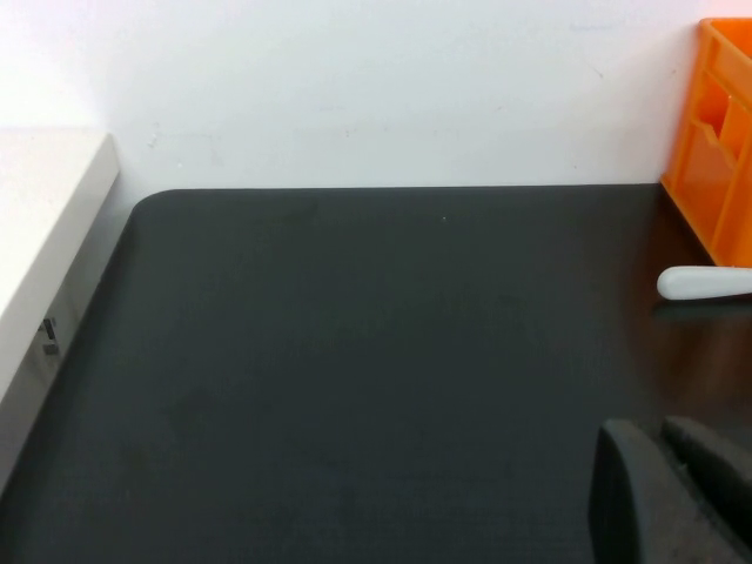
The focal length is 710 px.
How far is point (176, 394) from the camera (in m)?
0.39
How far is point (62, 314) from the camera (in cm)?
57.8
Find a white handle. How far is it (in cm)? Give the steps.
Pixel: (679, 282)
Edge pixels: (704, 267), (704, 297)
Apparent size = 297 - 267 = 30 px
True size ≈ 1.9 cm
Depth = focal length × true size / apparent size = 710 × 1.9 / 30 = 45.0 cm
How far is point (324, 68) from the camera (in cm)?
51.7
